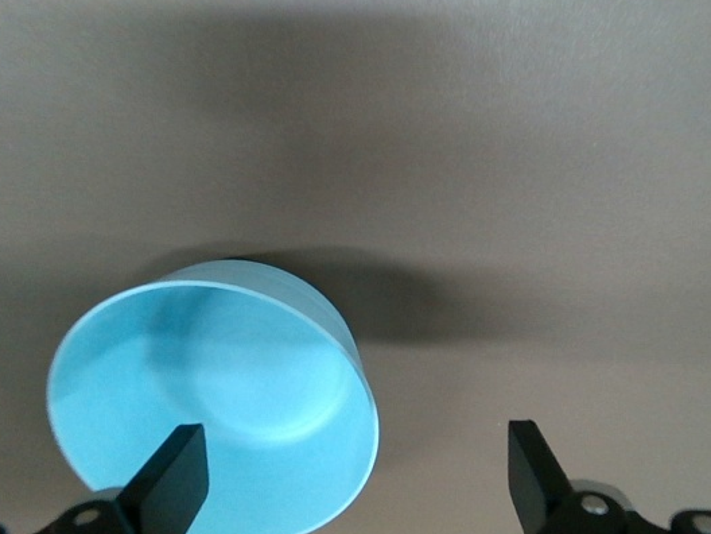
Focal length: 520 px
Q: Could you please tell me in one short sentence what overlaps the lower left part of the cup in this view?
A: A black gripper finger overlaps the lower left part of the cup.
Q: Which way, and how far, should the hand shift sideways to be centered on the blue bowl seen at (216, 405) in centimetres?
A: 6.8 cm left
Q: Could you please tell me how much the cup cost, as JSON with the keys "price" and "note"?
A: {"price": null, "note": "I'm afraid the price can't be told from the photo."}
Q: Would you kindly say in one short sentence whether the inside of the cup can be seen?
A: Yes, the inside of the cup can be seen.
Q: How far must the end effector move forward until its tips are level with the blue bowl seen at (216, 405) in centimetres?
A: 6.9 cm
